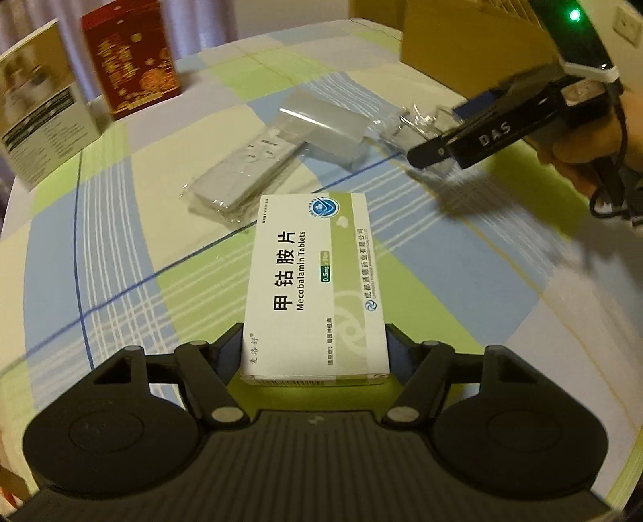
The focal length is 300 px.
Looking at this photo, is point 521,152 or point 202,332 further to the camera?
point 521,152

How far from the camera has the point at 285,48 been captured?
16.39 inches

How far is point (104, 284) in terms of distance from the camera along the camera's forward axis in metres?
0.185

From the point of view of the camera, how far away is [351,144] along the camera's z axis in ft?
0.754

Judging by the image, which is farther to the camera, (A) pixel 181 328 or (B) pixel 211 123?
(B) pixel 211 123

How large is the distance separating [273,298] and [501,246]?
174 millimetres

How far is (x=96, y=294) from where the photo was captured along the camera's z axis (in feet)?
0.589

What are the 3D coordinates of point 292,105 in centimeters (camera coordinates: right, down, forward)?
(-2.1, -12.8, 23.1)

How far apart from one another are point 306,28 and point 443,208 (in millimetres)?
534

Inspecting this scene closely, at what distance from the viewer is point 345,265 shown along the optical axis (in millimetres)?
157

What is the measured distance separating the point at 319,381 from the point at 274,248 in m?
0.075

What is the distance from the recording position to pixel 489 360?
7.8 cm

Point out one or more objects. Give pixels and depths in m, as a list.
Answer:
- white-and-green cardboard tablet box [317,281]: 0.153 m

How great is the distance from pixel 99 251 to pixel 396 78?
40.1cm

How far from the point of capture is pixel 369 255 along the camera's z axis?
0.160 meters

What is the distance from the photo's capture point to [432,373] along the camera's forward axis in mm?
78

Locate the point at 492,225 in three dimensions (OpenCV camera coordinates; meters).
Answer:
(0.140, -0.025, 0.211)

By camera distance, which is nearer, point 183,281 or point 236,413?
point 236,413
